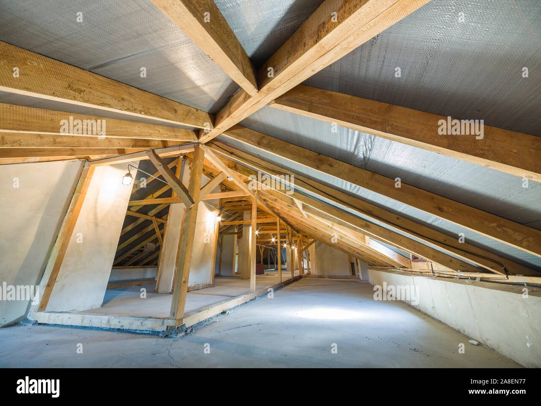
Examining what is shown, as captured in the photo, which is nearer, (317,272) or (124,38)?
(124,38)

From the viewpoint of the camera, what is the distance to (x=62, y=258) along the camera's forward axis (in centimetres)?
303

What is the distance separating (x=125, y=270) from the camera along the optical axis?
829 centimetres

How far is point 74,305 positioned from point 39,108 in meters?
2.88

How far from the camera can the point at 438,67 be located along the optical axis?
100cm

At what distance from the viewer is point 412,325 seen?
9.38ft

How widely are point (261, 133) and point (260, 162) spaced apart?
76cm

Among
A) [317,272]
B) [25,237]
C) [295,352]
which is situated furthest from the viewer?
[317,272]

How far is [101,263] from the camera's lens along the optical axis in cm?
354

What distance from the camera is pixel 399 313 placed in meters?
3.56

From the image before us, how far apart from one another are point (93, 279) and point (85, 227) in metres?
0.86

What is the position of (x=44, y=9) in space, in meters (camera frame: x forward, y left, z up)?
(1.02, 1.13, 0.96)

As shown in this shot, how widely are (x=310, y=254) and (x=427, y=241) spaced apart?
1144cm

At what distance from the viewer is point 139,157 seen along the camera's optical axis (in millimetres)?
3485

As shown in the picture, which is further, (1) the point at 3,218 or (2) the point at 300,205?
(2) the point at 300,205

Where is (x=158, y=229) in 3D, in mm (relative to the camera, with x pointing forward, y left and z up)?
(7634, 4195, -988)

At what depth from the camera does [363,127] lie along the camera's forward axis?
1333 mm

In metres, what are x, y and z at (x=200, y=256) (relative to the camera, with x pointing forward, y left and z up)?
(5.97, 2.05, -1.57)

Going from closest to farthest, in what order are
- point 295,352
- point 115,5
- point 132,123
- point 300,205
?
point 115,5
point 295,352
point 132,123
point 300,205

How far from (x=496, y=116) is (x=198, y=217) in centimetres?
596

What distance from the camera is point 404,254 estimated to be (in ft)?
15.4

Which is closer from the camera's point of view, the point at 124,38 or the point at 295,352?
the point at 124,38

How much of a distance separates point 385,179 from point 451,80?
1063 millimetres
